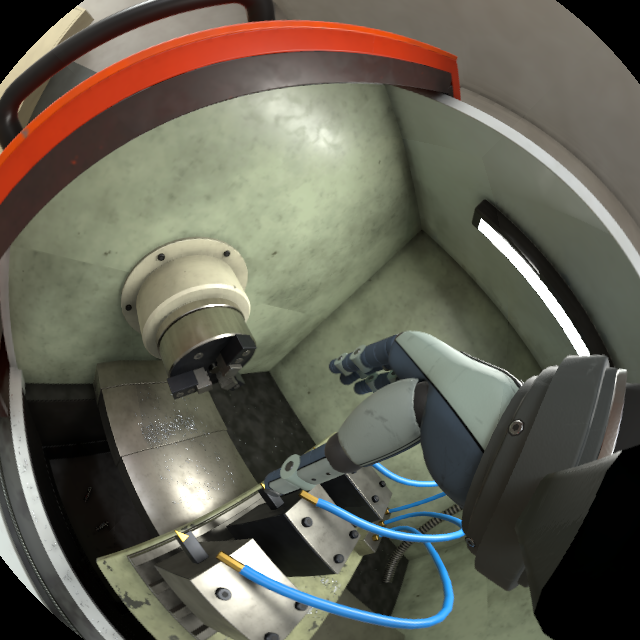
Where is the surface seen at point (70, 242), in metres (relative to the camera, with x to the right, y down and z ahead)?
(-0.316, -0.098, 0.172)

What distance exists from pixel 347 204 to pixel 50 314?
586mm

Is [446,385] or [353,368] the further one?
[353,368]

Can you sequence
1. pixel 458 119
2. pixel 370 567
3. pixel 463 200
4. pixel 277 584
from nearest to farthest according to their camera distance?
pixel 277 584 → pixel 458 119 → pixel 463 200 → pixel 370 567

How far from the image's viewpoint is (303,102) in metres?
0.225

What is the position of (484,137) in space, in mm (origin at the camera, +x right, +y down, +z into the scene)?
(212, -235, 192)

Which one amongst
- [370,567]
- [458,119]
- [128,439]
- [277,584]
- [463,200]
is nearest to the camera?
[277,584]

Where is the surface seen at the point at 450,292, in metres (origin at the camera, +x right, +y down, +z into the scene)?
(0.421, -0.089, 0.692)

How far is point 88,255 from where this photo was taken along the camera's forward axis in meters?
0.206

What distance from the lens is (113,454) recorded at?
29.6 centimetres

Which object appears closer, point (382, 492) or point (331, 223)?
point (382, 492)

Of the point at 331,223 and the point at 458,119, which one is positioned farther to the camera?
the point at 331,223

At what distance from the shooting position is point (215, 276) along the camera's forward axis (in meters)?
0.321

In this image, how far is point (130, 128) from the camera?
9.0 cm

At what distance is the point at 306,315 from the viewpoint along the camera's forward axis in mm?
767

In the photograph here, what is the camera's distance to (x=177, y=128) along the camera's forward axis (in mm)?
173

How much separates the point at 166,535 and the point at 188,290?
1.148 feet

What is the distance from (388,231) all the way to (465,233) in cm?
22.5

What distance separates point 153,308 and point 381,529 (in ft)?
1.337

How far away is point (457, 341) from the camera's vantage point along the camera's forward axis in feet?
2.193

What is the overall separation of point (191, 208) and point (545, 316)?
2.254 feet

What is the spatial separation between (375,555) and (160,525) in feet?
2.477

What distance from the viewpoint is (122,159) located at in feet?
0.515
